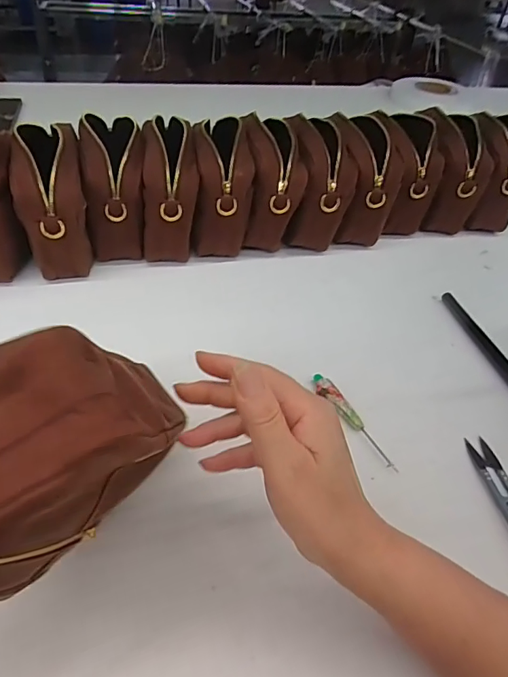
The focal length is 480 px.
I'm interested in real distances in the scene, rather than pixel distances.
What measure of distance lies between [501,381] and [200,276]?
1.174ft

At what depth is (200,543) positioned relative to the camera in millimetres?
341

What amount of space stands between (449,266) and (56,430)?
600 millimetres

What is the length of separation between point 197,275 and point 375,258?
249mm

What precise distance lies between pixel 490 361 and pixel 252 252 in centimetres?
31.8

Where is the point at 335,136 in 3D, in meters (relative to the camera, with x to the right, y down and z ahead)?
(0.101, -0.252, 0.596)

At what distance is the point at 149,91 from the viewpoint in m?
1.097

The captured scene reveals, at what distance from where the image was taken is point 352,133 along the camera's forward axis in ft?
2.084

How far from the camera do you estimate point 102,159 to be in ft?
1.750

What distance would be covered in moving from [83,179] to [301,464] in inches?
16.95

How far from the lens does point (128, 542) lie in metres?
0.335

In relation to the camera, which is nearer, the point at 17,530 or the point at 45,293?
the point at 17,530

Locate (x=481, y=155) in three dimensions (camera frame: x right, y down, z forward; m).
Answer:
(0.305, -0.245, 0.638)

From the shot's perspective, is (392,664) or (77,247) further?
(77,247)

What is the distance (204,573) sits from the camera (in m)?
0.333

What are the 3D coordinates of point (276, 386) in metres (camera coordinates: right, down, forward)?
(0.013, 0.027, 0.272)

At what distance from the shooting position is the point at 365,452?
41.1cm

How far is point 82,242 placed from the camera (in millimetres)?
535

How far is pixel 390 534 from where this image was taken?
0.843 ft

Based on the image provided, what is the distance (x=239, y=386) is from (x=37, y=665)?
0.210 m

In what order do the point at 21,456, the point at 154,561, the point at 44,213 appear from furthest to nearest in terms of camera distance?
1. the point at 44,213
2. the point at 154,561
3. the point at 21,456

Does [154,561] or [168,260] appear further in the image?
[168,260]

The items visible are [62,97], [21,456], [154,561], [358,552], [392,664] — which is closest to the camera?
[21,456]
